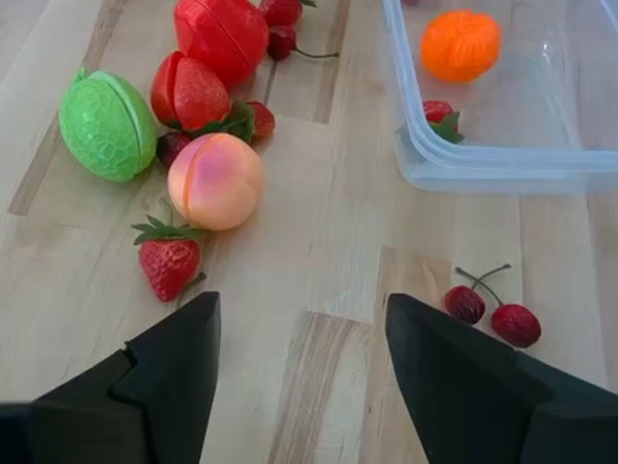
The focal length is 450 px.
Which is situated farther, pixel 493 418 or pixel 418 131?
pixel 418 131

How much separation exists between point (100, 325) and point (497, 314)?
217mm

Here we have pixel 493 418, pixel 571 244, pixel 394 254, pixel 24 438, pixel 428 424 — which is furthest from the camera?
pixel 571 244

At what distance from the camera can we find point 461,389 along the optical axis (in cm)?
7.6

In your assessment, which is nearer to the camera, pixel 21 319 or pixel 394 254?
pixel 21 319

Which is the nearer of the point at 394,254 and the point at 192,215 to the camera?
the point at 192,215

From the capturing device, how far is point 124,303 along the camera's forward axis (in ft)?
0.777

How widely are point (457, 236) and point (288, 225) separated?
0.345 ft

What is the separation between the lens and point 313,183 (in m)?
0.288

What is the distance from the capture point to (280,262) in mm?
262

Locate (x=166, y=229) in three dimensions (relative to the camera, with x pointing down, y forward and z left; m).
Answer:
(-0.002, 0.237, 0.077)

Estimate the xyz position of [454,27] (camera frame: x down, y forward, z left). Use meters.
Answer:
(-0.136, 0.308, -0.095)

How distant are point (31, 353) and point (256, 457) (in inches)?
5.00

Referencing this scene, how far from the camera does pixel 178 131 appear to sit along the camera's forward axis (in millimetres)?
264

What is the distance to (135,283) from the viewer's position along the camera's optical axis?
0.794ft

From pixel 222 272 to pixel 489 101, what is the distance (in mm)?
232

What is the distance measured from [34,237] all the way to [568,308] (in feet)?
1.034

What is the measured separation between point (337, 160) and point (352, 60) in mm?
89

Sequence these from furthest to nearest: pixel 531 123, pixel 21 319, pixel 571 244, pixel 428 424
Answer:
pixel 531 123 > pixel 571 244 > pixel 21 319 > pixel 428 424

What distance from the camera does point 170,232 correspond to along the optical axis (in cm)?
23.9

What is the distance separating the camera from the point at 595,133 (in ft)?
1.126

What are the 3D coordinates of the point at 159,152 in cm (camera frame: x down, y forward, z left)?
(-4.8, 26.3, 9.0)

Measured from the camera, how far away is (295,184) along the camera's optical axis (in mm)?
285
